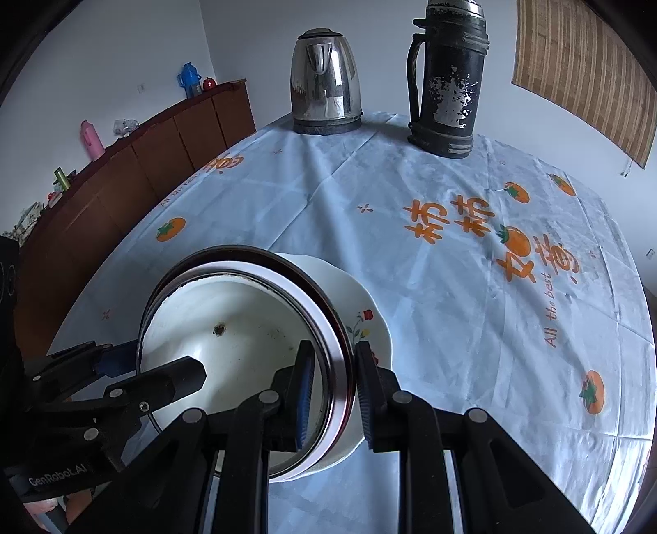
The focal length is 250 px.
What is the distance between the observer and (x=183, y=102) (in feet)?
4.882

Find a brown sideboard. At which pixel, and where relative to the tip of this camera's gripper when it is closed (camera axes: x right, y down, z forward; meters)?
(136, 173), offset (-1.399, -0.824, 1.147)

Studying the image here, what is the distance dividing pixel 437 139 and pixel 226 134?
2144mm

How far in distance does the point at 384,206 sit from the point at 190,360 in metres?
0.284

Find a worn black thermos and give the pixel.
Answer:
(447, 78)

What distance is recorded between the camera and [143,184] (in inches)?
54.31

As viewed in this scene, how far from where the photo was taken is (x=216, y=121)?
5.504 feet

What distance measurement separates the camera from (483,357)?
0.191 meters

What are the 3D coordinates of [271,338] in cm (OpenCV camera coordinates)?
(-3.6, 3.3, 14.6)

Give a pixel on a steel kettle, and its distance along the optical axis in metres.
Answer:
(326, 82), 0.392 metres

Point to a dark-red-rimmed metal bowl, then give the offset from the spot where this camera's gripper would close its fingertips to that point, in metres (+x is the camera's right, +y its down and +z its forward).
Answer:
(328,311), offset (-0.002, -0.024, -0.018)

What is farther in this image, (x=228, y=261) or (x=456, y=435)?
(x=228, y=261)

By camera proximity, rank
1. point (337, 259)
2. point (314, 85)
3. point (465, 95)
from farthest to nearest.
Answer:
1. point (314, 85)
2. point (465, 95)
3. point (337, 259)

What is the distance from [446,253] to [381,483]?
0.776 ft

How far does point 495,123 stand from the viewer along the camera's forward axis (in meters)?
1.106

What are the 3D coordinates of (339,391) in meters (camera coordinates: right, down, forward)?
(0.004, 0.047, 0.104)

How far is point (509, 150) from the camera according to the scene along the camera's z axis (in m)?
0.439

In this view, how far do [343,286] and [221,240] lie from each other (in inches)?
7.47

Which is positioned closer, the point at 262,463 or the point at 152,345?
the point at 262,463

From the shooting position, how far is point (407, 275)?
24.8 cm

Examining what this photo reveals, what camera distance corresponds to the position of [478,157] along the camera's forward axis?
1.327 ft

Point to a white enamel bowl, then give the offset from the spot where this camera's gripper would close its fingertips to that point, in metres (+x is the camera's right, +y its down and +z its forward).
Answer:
(246, 341), offset (-0.054, -0.001, 0.018)
